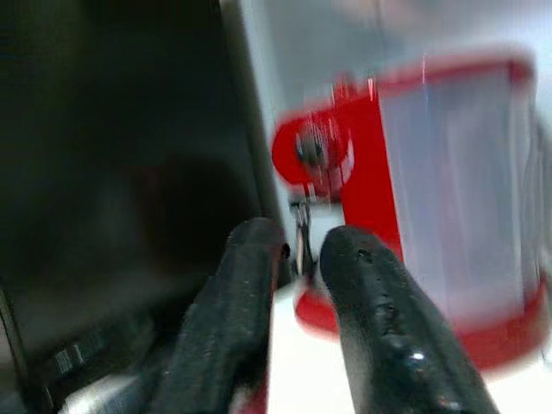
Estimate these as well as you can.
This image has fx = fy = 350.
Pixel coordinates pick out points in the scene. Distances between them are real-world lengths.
The vector from the spot at (x=309, y=138) to the spot at (x=389, y=185) has a length of 9.9 cm.
Measured from the camera, the spot at (x=344, y=345) is 7.7 cm away.
The vector from the spot at (x=517, y=304) to the spot at (x=360, y=294) has a length of 32.2 cm.
Judging by eye, the spot at (x=360, y=294) is 6.7 cm from the camera.
